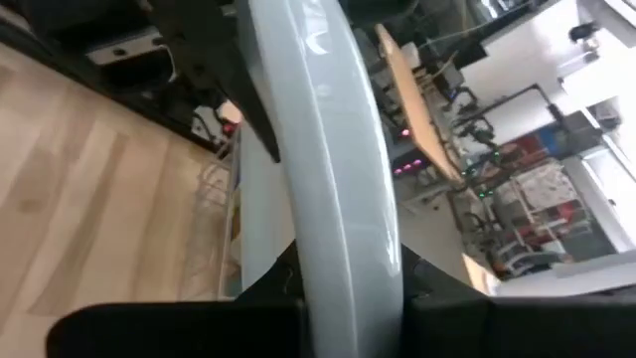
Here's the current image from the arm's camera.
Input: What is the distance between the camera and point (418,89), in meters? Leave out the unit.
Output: 3.35
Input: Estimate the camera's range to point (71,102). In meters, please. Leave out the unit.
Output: 0.39
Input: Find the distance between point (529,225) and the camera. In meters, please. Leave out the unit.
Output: 3.92
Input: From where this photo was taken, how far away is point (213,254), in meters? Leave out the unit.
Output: 0.46
